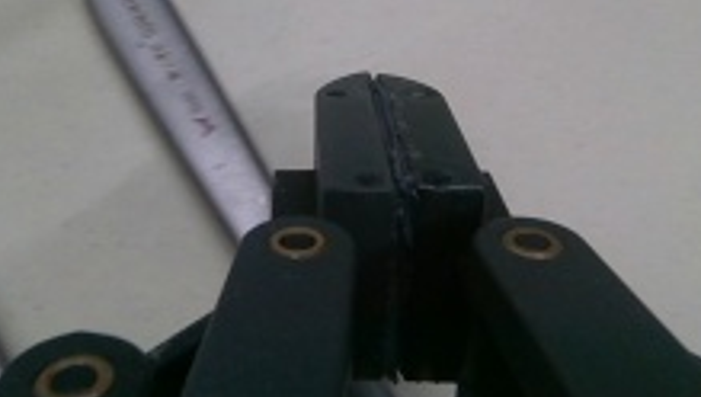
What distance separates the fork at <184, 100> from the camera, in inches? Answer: 4.5 in
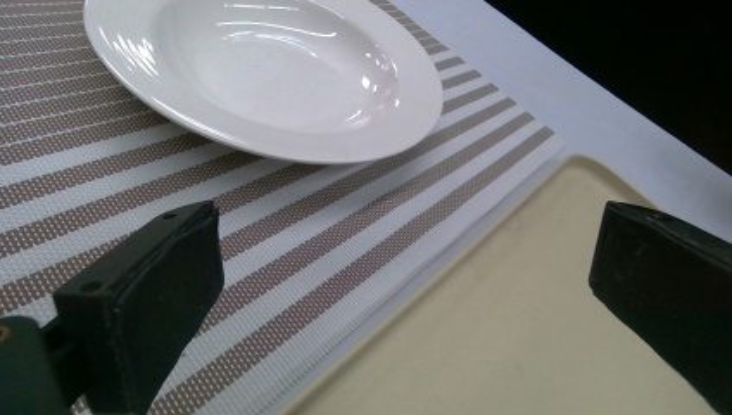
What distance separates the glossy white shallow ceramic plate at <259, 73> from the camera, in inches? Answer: 9.9 in
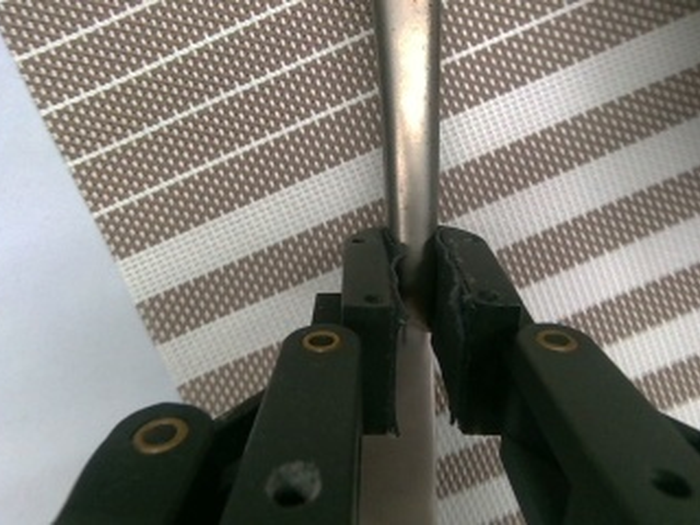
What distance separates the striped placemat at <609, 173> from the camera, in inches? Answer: 4.4 in
